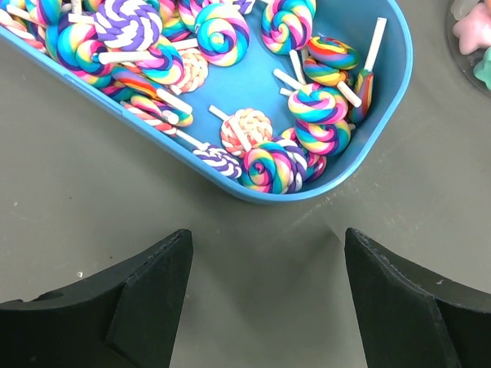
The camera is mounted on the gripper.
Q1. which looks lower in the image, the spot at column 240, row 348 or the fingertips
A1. the spot at column 240, row 348

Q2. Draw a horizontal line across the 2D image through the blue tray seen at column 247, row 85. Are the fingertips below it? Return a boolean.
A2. true

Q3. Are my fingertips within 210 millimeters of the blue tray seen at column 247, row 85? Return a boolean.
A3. true

